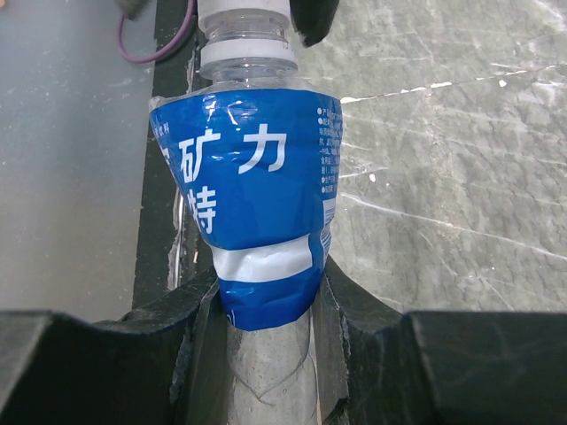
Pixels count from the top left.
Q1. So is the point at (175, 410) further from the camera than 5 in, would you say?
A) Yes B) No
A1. B

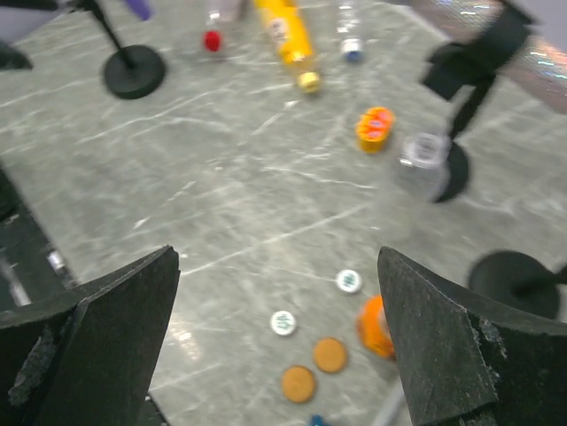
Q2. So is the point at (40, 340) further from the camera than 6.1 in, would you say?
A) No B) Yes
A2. A

